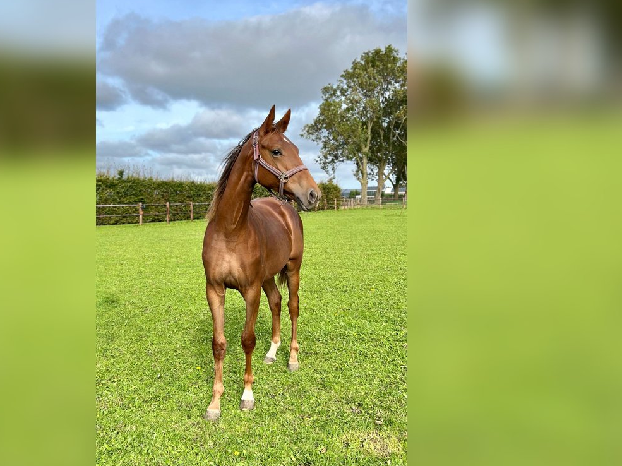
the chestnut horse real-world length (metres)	1.85
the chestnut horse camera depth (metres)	2.74
